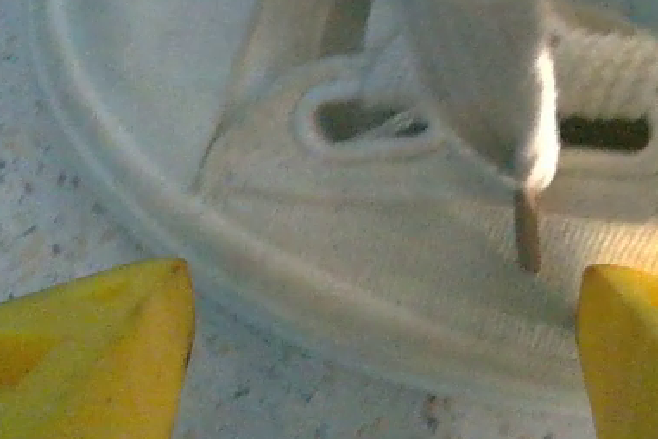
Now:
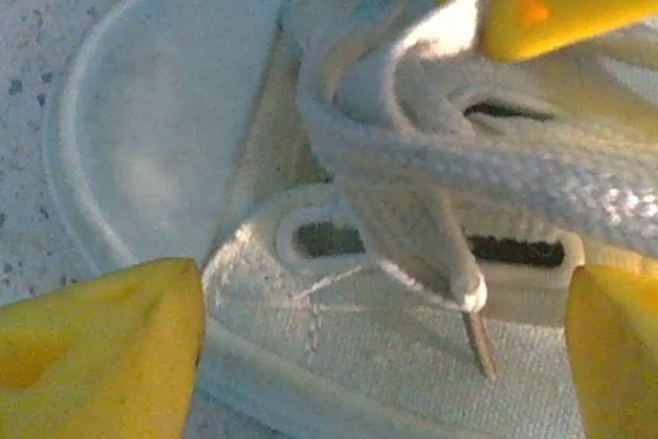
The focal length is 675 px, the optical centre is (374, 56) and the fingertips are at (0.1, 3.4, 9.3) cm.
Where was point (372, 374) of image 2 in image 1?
[403, 276]
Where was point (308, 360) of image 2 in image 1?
[329, 260]
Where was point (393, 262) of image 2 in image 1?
[441, 128]
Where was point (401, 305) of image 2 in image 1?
[440, 195]
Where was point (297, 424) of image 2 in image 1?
[316, 337]
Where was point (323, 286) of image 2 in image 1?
[349, 173]
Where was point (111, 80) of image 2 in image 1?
out of view
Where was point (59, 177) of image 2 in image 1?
[46, 47]
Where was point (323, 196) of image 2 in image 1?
[351, 70]
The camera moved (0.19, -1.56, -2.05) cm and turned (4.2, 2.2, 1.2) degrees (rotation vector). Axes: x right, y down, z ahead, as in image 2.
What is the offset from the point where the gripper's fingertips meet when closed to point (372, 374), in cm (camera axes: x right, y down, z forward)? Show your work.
Match in image 1: (403, 276)
Lens distortion: small
Corrected for the turn = (403, 276) rotated by (-4.2, -2.2, -1.2) degrees = (383, 332)
Shift in y = 332 - 374 = -42 px
Pixels from centre = 332 - 56 = 276 px
Depth = (focal length × move down - pixels from centre × move ahead) / shift = (675 × (-1.56) - 276 × (-2.05)) / (-42) = (-1053 - (-565.8)) / (-42) = -487.2 / (-42) = 11.6 cm
Right of the camera = (x - centre x) × depth / focal length = (372 - 374) × 11.6 / 675 = 0.0 cm
Down from the camera = (y - centre y) × depth / focal length = (374 - 56) × 11.6 / 675 = 5.5 cm
Offset = (right, down, depth) - fingertips = (0.0, 5.5, 11.6) - (0.1, 3.4, 9.3) = (-0.1, 2.1, 2.3) cm
Between the fingers? no
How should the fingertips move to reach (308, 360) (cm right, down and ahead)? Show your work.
Match in image 1: (329, 260)
Lens distortion: small
Corrected for the turn = (329, 260) rotated by (-4.2, -2.2, -1.2) degrees = (306, 317)
Shift in y = 317 - 360 = -43 px
Pixels from centre = 317 - 56 = 261 px
Depth = (focal length × move down - pixels from centre × move ahead) / shift = (675 × (-1.56) - 261 × (-2.05)) / (-43) = (-1053 - (-535.05)) / (-43) = -517.95 / (-43) = 12.0 cm
Right of the camera = (x - centre x) × depth / focal length = (308 - 374) × 12.0 / 675 = -1.2 cm
Down from the camera = (y - centre y) × depth / focal length = (360 - 56) × 12.0 / 675 = 5.4 cm
Offset = (right, down, depth) - fingertips = (-1.2, 5.4, 12.0) - (0.1, 3.4, 9.3) = (-1.3, 2.0, 2.7) cm
Between the fingers? no
